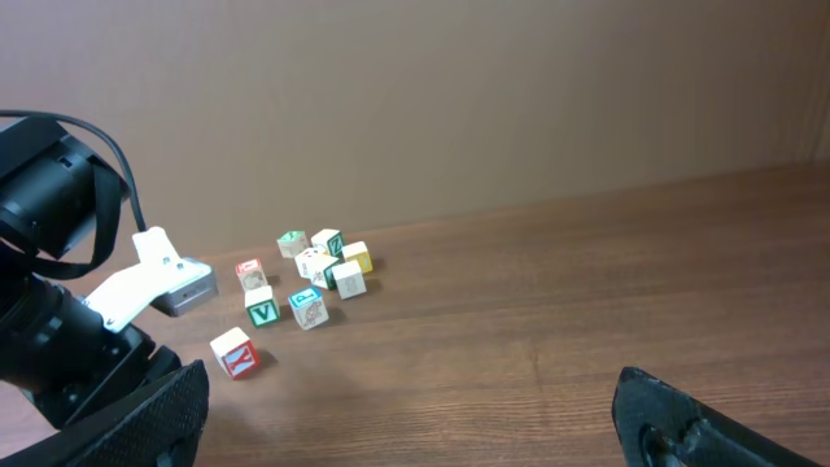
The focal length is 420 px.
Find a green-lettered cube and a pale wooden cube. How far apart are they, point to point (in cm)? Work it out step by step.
Green-lettered cube: at (261, 302), depth ≈ 45.4 cm
Pale wooden cube: at (346, 271), depth ≈ 47.7 cm
Offset across the image ≈ 9.5 cm
Depth offset = 47.7 - 45.4 = 2.3 cm
Total distance = √(offset across the image² + depth offset²) = √(9.5² + 2.3²) = 9.8 cm
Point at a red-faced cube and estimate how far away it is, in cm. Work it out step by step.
Position in the image: (231, 345)
Edges: (224, 334), (247, 372)
Size in pixels = √((247 - 224)² + (372 - 334)²) = 44 px
Actual size ≈ 4.1 cm
Depth = focal length · actual size / size in pixels = 420 · 4.1 / 44 = 39.1 cm
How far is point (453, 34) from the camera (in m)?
0.526
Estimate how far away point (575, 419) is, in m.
0.285
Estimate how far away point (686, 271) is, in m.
0.408
